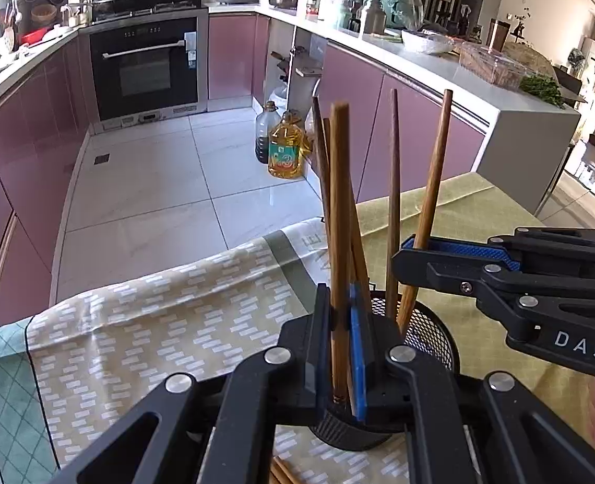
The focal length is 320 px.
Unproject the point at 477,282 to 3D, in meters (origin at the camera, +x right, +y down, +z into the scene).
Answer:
(0.074, 0.018, 0.119)

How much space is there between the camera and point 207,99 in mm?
2119

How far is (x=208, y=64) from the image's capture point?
1.924 m

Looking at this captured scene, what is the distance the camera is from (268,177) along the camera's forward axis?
1.675 m

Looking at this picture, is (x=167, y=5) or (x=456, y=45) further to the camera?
(x=167, y=5)

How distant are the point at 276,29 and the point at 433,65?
1.252 meters

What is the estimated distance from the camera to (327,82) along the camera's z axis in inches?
47.43

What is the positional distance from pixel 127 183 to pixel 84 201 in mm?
270

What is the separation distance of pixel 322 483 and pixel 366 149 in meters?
1.048

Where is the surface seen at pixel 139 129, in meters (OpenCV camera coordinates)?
(-1.137, -0.748, 1.973)

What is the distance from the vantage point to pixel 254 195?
1.568 m

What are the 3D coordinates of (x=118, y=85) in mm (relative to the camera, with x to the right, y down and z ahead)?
(-1257, -1006, 1749)

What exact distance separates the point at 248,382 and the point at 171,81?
7.618ft

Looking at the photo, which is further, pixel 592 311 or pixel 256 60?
pixel 256 60

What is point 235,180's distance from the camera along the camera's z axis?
164.5cm

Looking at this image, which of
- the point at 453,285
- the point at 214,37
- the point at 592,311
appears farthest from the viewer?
the point at 214,37

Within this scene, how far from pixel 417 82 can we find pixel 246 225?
37.12 inches

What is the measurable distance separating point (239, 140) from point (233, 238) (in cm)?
83.3

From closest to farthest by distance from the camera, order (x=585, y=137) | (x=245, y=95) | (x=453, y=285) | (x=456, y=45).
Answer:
1. (x=453, y=285)
2. (x=456, y=45)
3. (x=245, y=95)
4. (x=585, y=137)

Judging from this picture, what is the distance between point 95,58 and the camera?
1527mm

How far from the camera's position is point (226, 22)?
173.5cm

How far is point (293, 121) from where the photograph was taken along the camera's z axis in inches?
58.38

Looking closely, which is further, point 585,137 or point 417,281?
point 585,137
